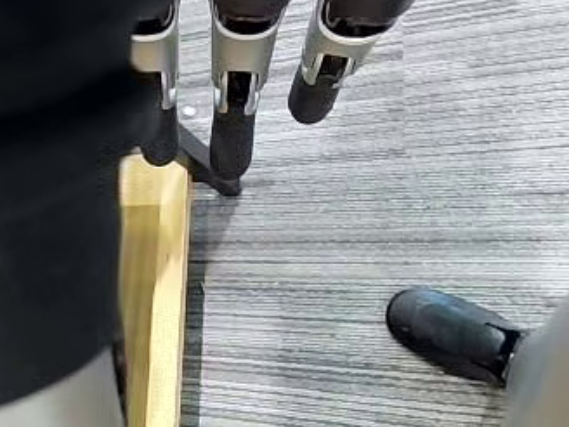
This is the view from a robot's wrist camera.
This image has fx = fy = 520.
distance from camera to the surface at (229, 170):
189mm
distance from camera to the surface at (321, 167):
596mm
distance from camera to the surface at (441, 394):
535mm
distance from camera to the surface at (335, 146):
596mm
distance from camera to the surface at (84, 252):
54mm
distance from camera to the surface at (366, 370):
551mm
